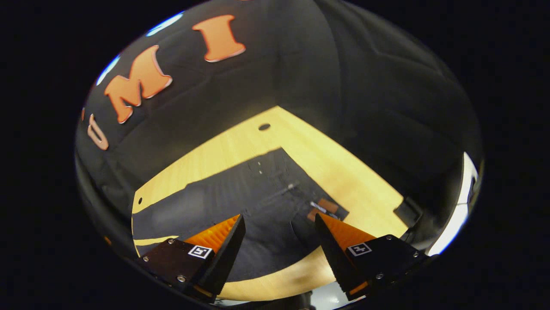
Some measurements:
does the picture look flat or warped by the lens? it's strongly warped, with a round fisheye view and black corners.
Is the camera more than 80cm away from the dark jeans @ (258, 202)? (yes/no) no
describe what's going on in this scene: a gripper with two orange and black fingers is reaching over a light wooden table with a dark piece of clothing spread out on it. behind the table is a black backdrop with big orange letters on it.
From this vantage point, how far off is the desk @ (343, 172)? 36.7cm
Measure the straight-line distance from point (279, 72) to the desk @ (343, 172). 54.3cm
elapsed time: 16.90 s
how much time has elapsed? 16.90 s have elapsed.
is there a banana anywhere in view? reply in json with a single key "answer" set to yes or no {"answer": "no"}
